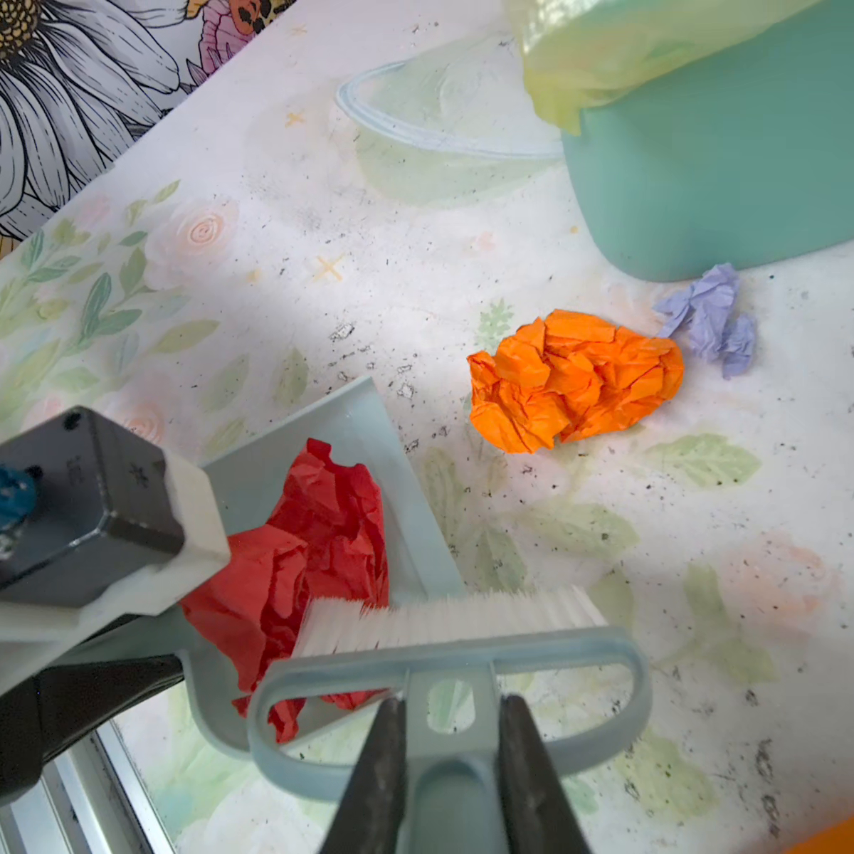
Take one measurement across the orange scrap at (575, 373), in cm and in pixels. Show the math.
True size ≈ 10.6 cm
Edge pixels: (473, 400), (677, 347)
Size in pixels = √((677 − 473)² + (400 − 347)²) = 211 px
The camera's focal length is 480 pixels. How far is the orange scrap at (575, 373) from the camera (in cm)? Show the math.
Depth = focal length × true size / size in pixels = 480 × 10.6 / 211 = 24.1 cm
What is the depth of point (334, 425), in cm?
22.6
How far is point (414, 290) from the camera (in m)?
0.331
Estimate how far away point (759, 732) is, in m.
0.199
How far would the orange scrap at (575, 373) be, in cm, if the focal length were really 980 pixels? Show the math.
Depth = focal length × true size / size in pixels = 980 × 10.6 / 211 = 49.2 cm
